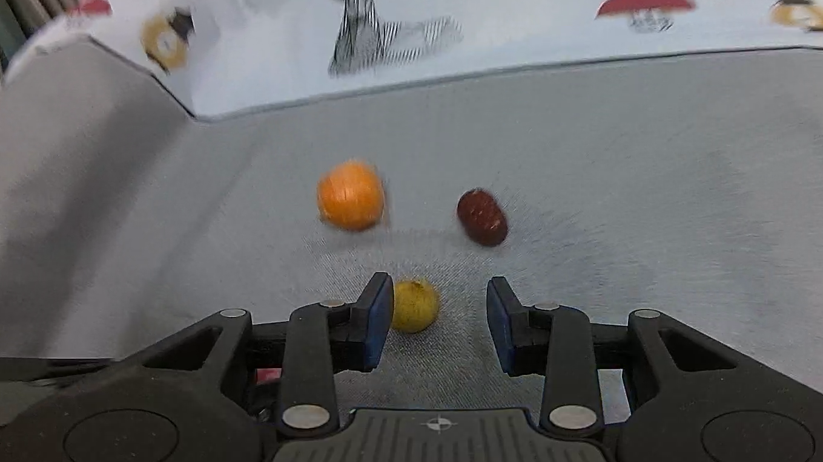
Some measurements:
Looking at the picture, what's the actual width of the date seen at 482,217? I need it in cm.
The date seen at 482,217 is roughly 2.3cm across.
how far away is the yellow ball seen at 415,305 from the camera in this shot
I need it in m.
Relative to the camera, the yellow ball seen at 415,305 sits at a depth of 0.204m.
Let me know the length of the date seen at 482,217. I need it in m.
Judging from the image, the date seen at 482,217 is about 0.033m long.
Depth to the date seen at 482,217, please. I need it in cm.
Along the camera's viewing axis, the date seen at 482,217 is 23.0cm out.
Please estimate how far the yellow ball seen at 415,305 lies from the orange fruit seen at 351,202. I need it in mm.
The actual distance between the yellow ball seen at 415,305 and the orange fruit seen at 351,202 is close to 73mm.
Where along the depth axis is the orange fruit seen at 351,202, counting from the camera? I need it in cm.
From where the picture was taken, the orange fruit seen at 351,202 is about 24.8cm away.
